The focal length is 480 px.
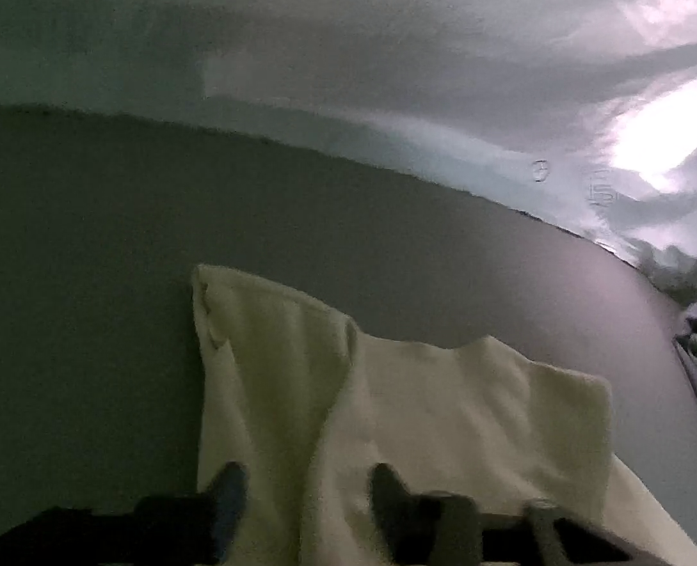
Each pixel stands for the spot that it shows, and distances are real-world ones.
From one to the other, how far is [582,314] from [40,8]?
0.491 meters

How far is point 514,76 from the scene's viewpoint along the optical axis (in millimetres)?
323

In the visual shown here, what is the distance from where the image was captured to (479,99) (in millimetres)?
341

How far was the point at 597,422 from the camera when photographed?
0.902 ft

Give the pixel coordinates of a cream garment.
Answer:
(372, 401)

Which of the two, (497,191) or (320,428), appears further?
(497,191)

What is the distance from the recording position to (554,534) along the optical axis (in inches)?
3.05

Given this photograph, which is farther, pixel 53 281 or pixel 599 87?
pixel 599 87

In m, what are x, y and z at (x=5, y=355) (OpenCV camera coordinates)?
(-0.159, 0.028, 0.183)

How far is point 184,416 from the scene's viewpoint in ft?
0.618

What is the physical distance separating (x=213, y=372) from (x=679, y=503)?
0.380 meters

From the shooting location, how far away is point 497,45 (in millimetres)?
301

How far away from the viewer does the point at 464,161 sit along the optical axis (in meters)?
0.397

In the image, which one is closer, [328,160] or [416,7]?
[416,7]

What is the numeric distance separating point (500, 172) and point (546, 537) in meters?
0.373

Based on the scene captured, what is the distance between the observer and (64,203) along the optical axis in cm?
26.0

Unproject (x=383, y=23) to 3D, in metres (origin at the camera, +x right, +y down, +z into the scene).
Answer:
(0.026, -0.174, 0.289)

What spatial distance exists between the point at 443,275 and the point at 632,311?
0.910ft
